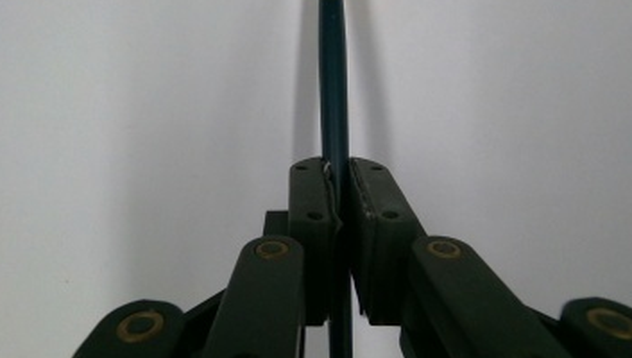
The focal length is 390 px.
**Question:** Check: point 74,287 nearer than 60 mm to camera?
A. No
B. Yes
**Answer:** A

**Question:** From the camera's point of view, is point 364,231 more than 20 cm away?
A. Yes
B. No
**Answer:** B

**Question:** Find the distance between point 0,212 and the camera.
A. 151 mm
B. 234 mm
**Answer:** A

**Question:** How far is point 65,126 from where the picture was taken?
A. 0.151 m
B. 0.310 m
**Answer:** A

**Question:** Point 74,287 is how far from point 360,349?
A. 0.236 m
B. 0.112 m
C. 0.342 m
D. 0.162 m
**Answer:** B

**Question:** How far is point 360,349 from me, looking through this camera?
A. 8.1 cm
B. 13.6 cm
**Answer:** B

